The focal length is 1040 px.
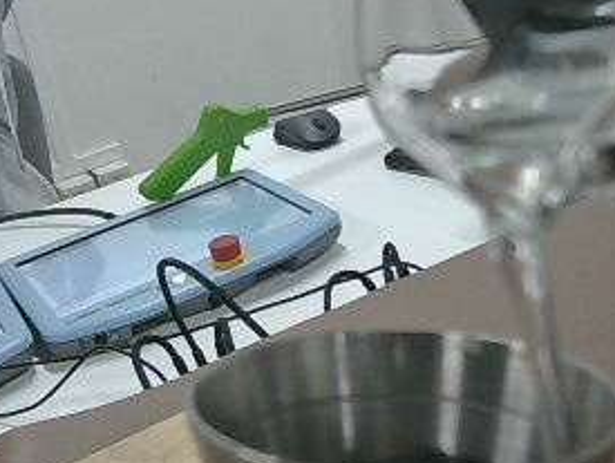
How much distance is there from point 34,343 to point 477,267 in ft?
1.343

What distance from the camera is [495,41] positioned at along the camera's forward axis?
4.72 inches

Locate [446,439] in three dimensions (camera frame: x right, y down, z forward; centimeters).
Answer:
(1.8, 2.7, 13.8)

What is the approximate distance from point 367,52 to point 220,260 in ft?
2.659

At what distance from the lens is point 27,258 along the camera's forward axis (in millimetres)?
1048

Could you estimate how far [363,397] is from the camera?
139mm

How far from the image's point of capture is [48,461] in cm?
55.7

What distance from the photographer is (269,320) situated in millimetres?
893

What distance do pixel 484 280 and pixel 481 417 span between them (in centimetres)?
54.2

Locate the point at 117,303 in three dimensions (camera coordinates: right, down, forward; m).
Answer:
(-0.168, 0.063, 0.920)

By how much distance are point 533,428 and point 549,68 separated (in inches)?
1.77

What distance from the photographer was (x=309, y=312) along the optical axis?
89.4cm

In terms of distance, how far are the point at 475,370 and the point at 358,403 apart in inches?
0.63

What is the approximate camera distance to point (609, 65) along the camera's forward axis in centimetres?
11.5

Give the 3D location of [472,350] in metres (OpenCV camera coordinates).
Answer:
(0.021, 0.015, 0.135)

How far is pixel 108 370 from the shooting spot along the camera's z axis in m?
0.863

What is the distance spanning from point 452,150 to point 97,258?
0.918m

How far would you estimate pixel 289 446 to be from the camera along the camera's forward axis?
0.437 ft
